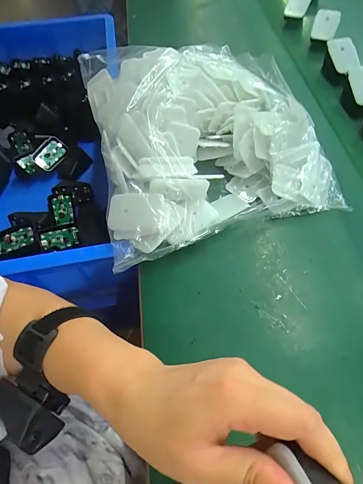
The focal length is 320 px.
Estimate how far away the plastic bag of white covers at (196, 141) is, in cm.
41.8
